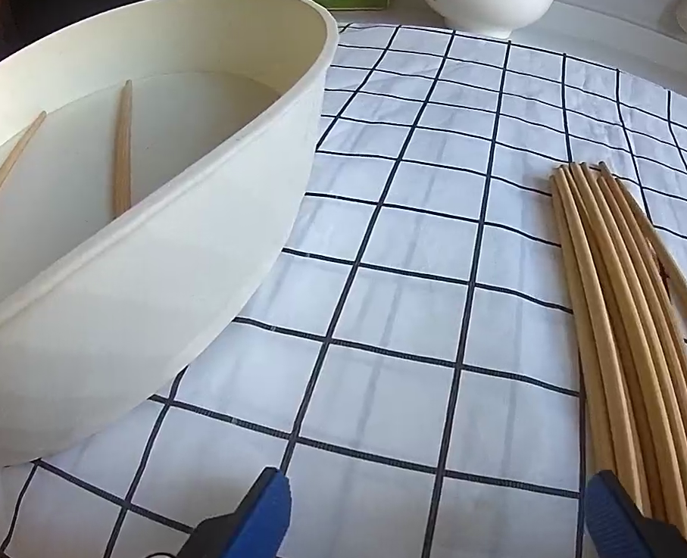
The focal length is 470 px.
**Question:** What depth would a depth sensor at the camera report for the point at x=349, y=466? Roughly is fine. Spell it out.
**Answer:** Five inches.

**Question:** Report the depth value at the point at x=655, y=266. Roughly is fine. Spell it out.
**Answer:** Seven inches.

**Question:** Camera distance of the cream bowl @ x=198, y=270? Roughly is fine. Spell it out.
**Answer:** Five inches.

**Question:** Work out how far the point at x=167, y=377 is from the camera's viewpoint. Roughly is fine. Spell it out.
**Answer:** Six inches.

